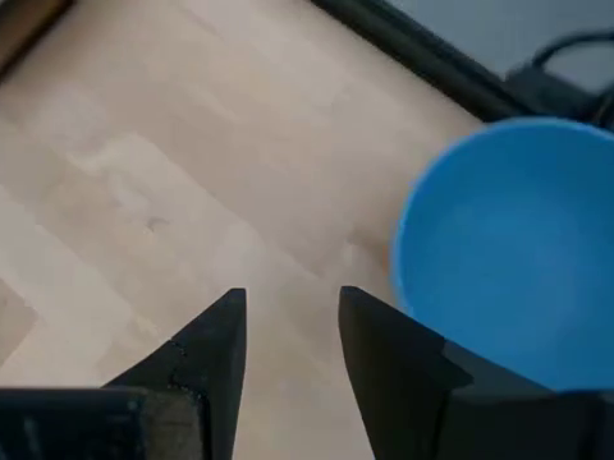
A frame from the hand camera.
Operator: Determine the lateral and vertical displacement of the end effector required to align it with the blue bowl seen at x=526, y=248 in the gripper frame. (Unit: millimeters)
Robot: Right by 167 mm, down by 47 mm.
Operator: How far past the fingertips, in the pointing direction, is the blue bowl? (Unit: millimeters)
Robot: About 149 mm.
